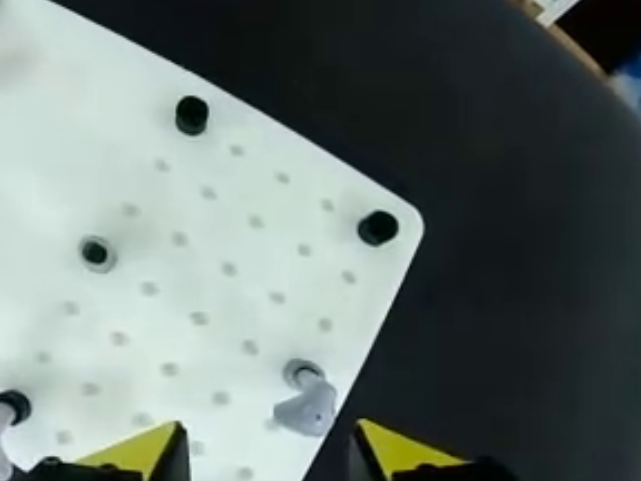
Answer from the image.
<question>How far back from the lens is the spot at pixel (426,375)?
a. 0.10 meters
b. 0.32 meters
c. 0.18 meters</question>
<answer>c</answer>
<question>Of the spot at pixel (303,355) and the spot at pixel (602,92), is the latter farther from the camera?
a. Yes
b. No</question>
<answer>a</answer>
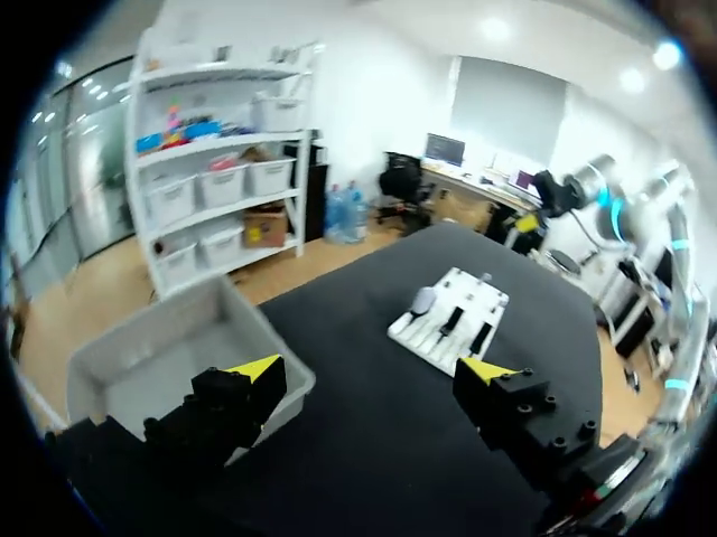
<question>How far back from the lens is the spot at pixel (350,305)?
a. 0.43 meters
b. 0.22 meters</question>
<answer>a</answer>
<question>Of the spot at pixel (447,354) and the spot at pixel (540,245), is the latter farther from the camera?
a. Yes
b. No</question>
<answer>a</answer>
